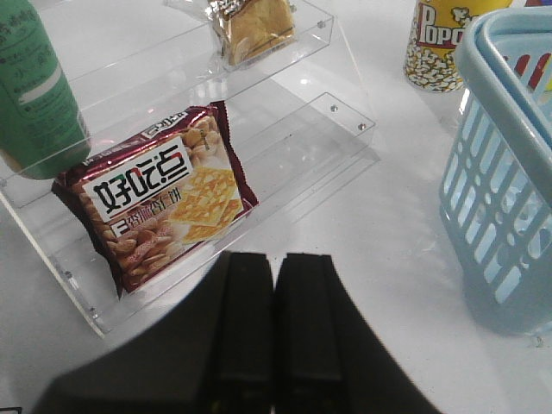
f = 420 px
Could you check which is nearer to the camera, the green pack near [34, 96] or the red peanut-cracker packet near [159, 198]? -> The green pack
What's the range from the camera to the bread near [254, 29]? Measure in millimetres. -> About 401 millimetres
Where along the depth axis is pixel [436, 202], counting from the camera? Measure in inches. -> About 17.6 inches
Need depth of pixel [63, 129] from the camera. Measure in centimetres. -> About 31.0 centimetres
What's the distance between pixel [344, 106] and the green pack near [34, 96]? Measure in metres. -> About 0.363 metres
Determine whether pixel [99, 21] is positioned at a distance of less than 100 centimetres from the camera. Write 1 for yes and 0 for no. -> 1
